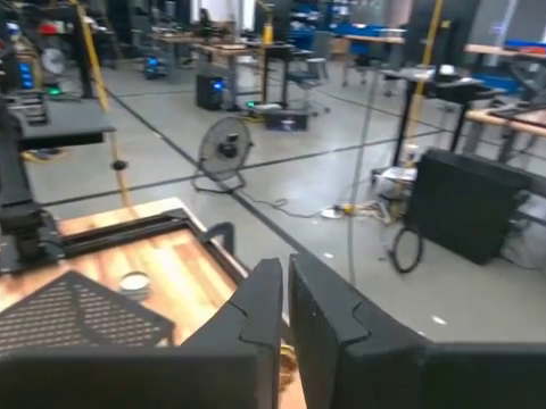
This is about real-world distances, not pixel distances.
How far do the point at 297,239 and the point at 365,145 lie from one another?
2.178 metres

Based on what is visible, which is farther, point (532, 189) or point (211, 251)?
point (532, 189)

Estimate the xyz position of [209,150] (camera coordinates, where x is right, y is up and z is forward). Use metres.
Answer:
(-0.512, 0.434, 2.943)

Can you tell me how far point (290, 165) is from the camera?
11.955 ft

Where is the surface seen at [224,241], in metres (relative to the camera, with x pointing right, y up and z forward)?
(-0.124, -0.094, 0.932)

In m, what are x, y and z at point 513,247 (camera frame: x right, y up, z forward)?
(1.611, -0.287, 2.555)

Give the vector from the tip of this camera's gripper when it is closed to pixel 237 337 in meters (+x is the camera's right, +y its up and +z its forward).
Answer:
(-0.009, -0.002, -0.051)

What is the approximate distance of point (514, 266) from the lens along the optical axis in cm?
241.2

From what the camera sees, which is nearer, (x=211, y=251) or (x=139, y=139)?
(x=211, y=251)

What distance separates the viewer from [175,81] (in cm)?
650.1

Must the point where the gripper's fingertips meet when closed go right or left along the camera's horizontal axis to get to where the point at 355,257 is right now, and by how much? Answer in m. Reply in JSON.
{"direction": "right", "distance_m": 0.517}

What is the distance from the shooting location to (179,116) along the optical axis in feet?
15.962

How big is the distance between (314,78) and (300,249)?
334.8cm

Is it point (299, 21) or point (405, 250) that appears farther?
point (299, 21)

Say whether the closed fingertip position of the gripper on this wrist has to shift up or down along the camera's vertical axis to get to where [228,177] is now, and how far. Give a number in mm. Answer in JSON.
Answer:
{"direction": "up", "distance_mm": 249}

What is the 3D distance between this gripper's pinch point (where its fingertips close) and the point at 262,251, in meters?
2.252

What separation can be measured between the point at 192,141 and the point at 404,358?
4.179 m

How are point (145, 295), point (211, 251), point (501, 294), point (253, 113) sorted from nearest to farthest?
point (145, 295)
point (211, 251)
point (501, 294)
point (253, 113)

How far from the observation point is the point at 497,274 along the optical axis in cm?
232.6

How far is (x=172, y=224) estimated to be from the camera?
0.954 meters

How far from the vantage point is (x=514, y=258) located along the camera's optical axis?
2.464m

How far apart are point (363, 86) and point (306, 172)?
3.924 metres

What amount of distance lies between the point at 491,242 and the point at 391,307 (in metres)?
0.852

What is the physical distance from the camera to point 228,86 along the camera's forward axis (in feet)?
16.699

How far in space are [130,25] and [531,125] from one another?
5.807 m

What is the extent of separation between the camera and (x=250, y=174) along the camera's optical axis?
133.55 inches

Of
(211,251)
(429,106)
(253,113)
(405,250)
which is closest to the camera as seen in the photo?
(211,251)
